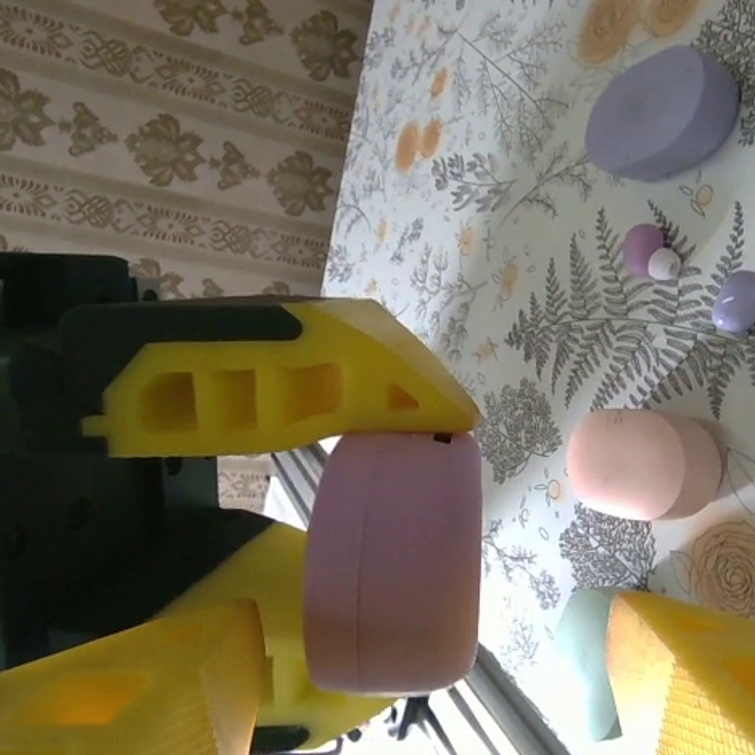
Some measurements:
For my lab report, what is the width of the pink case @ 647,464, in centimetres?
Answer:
roughly 3.9 cm
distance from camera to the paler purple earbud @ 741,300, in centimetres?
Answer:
roughly 20.7 cm
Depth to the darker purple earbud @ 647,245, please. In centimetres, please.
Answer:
roughly 24.8 cm
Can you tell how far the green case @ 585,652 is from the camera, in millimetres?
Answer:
roughly 235 mm
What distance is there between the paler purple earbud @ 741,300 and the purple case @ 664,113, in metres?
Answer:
roughly 0.076 m
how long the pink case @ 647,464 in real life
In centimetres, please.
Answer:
roughly 5.7 cm
